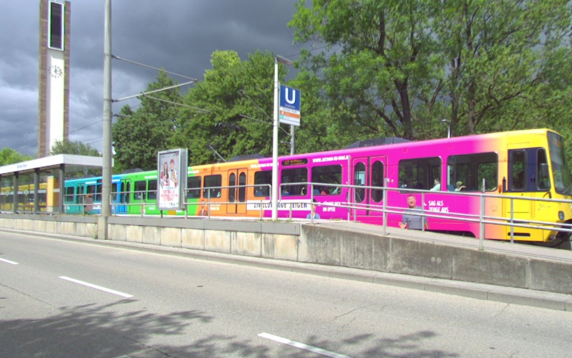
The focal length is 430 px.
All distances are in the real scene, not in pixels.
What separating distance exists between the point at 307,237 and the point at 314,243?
0.72ft

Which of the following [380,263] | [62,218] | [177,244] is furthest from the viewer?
[62,218]

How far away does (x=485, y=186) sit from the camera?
466 inches

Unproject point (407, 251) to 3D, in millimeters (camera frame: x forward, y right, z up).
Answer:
(7698, 2223, -1291)

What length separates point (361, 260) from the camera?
27.4 ft

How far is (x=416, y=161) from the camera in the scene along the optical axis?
16.1 metres

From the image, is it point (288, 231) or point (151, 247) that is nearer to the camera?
point (288, 231)

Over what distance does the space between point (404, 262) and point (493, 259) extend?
159 centimetres

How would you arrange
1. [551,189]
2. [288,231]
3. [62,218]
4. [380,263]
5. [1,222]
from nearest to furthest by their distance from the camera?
[380,263] < [288,231] < [551,189] < [62,218] < [1,222]

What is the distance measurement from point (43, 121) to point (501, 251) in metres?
80.0

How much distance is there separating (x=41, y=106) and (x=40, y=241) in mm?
65052

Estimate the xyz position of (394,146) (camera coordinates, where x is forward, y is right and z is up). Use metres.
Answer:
(14.34, 3.66, 1.05)

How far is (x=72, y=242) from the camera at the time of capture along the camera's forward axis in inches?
671

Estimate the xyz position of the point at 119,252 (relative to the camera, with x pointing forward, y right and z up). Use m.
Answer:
(13.21, -5.08, -2.19)

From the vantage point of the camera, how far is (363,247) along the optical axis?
8335 mm

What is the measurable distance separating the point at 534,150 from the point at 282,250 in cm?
737

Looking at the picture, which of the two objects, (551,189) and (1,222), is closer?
(551,189)

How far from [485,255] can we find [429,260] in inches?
38.3

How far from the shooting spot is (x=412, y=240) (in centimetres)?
770

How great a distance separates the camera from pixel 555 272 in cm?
600

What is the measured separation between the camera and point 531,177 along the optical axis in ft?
37.3

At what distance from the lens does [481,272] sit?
22.1 ft

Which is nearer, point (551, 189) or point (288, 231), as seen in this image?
point (288, 231)
